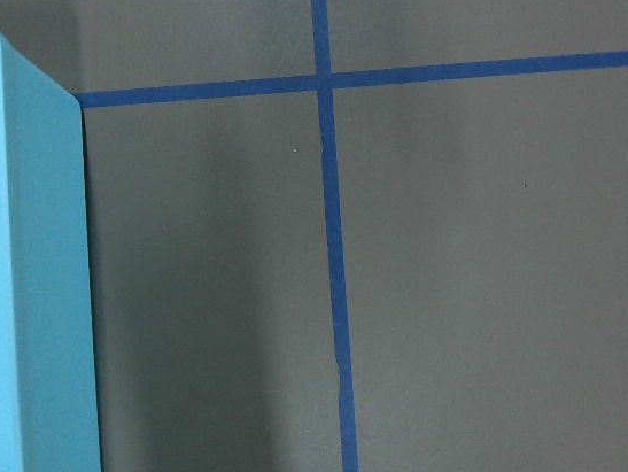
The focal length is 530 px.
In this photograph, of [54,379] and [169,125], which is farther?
[169,125]

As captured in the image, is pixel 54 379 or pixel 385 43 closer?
pixel 54 379

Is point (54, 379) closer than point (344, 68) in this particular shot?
Yes

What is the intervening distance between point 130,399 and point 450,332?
22.0cm

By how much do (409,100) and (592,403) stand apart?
0.774 ft

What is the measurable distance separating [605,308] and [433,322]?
0.115 m

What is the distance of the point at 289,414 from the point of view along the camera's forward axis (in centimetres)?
35.8

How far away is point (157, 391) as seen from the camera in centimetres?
36.0

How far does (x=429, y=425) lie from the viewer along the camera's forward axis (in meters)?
0.355

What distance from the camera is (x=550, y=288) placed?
0.352 meters

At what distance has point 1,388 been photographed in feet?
1.182

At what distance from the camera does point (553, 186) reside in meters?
0.352

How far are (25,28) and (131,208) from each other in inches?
5.71

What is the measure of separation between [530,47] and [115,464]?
15.61 inches

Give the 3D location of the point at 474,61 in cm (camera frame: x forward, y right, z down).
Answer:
(35.3, 10.8, -11.8)

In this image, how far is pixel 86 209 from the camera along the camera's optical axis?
36.1 centimetres

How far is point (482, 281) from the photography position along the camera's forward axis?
35.4 centimetres

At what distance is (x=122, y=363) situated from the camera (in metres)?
0.361

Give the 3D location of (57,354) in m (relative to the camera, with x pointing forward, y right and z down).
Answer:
(0.299, -0.143, 0.066)

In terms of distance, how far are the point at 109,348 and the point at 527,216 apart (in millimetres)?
295

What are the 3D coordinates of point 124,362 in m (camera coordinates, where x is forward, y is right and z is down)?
(0.361, -0.128, 0.085)
